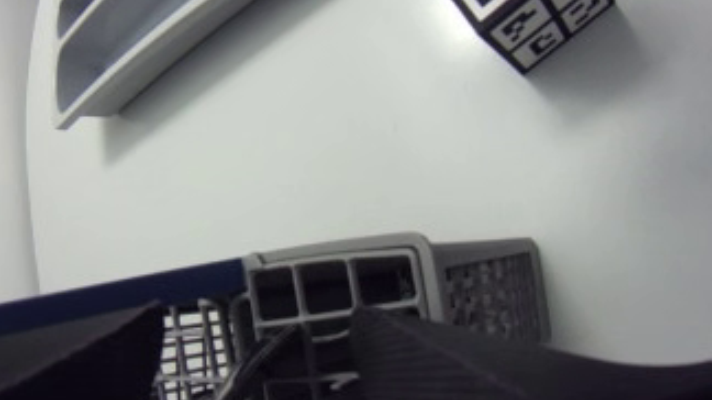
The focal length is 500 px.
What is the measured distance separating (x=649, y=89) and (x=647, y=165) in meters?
0.033

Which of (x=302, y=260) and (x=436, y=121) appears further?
(x=436, y=121)

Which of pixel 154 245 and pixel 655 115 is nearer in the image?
pixel 655 115

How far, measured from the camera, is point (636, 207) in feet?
0.631

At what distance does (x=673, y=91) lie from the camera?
0.182 metres

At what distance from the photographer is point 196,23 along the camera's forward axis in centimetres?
31.7

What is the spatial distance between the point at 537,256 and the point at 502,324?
61 mm

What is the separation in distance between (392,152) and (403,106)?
0.082 feet

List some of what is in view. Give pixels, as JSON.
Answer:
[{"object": "dark utensil handle", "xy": [260, 368]}]

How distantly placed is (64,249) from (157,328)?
0.494 meters

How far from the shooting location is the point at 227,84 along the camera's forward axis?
34.0 centimetres

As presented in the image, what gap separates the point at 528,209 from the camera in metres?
0.221

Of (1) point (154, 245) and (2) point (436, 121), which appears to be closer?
(2) point (436, 121)

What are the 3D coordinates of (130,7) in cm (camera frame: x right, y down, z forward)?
(-19.1, -17.0, 38.0)

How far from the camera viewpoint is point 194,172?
360 millimetres

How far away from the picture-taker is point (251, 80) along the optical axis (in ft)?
1.073

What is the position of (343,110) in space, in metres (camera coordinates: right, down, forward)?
(-0.006, -0.051, 0.282)

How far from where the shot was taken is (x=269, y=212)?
0.313 m
